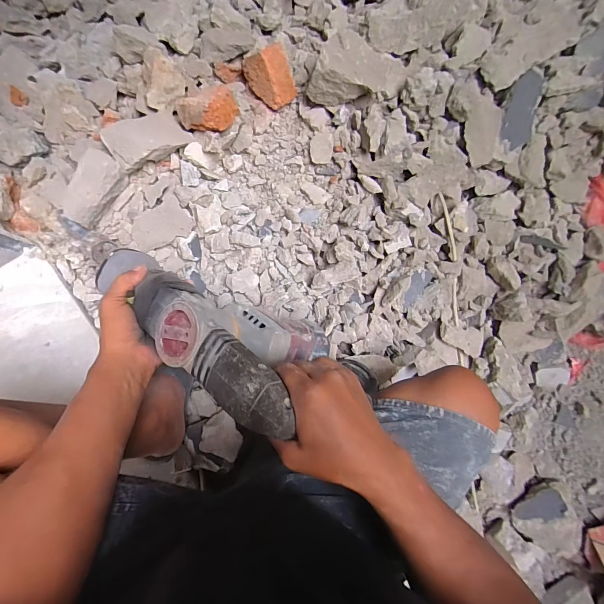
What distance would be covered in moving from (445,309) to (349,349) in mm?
209

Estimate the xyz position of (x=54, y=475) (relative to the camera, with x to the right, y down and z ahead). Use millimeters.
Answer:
(-206, 144, 274)

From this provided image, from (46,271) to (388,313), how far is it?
0.634 m

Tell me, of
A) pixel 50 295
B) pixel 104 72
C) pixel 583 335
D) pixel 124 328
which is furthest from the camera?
pixel 583 335

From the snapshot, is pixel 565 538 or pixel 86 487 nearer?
pixel 86 487

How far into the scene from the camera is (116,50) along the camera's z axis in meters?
0.647

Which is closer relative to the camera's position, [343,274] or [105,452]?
[105,452]

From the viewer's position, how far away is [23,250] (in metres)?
0.584

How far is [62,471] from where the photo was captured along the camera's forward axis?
278mm

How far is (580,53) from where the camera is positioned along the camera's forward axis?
30.12 inches

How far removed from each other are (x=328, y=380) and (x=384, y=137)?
0.558 metres

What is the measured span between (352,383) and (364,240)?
380 millimetres

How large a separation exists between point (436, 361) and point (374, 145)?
438mm

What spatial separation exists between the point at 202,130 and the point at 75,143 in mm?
255

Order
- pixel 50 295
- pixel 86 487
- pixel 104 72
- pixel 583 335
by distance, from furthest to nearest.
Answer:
pixel 583 335
pixel 104 72
pixel 50 295
pixel 86 487

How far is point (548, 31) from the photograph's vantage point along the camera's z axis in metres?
0.742

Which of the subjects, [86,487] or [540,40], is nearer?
[86,487]

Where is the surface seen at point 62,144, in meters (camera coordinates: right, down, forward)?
(-0.469, -0.307, 0.656)

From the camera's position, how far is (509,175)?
2.458ft

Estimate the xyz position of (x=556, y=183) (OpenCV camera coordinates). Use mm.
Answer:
(587, -273, 791)

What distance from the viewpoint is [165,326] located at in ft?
1.201

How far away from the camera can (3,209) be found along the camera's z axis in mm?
573

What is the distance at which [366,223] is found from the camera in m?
0.691
